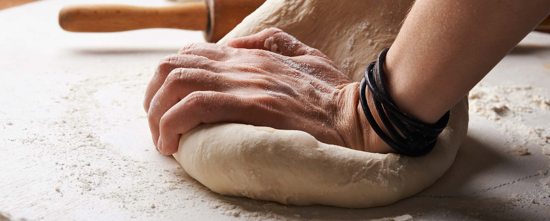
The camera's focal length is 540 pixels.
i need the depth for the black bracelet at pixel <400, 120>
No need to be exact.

Approximately 32 centimetres.

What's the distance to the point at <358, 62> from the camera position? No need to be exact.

That's 44 centimetres.

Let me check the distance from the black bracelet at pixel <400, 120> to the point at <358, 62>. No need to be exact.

roughly 13 centimetres

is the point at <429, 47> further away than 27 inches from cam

No

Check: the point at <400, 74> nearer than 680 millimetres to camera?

Yes

